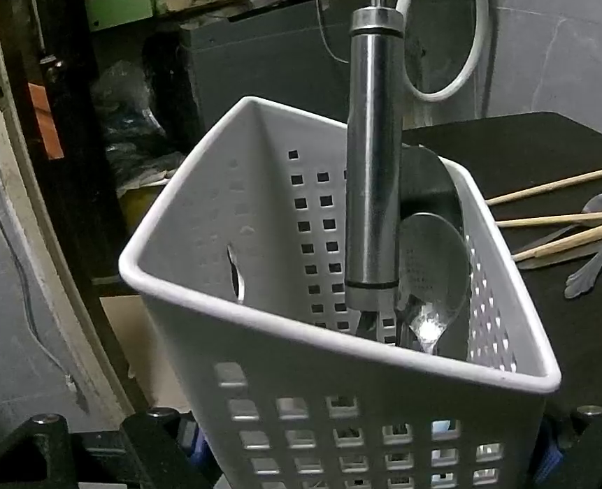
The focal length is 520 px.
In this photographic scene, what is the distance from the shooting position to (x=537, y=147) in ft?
1.881

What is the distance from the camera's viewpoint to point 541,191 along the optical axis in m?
0.466

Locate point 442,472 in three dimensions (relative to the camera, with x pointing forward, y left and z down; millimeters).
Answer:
(110, -32, 53)

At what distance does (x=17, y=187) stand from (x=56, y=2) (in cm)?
85.1

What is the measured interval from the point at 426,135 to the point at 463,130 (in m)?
0.051

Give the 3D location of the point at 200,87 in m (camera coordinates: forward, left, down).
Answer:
(1.197, 0.246, -0.372)

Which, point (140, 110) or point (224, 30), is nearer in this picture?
point (224, 30)

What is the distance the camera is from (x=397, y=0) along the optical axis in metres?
0.720

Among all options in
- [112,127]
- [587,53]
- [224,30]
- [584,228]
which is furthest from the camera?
[112,127]

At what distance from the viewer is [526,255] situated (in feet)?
1.216

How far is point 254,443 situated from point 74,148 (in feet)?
5.438

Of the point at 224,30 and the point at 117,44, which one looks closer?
the point at 224,30

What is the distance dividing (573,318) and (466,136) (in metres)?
0.367

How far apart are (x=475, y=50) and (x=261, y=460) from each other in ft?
2.724

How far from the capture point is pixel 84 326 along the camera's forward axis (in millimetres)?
1011

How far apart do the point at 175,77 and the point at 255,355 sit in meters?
1.787

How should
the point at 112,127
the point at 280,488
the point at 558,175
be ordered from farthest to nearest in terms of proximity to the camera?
1. the point at 112,127
2. the point at 558,175
3. the point at 280,488

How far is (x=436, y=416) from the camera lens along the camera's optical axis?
0.104 metres

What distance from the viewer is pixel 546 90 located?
2.290ft

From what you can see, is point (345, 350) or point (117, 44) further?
point (117, 44)

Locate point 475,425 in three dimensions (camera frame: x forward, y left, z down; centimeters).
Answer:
(10.2, -3.6, 3.9)

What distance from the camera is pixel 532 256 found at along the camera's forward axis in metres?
0.371

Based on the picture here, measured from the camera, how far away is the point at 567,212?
0.428m
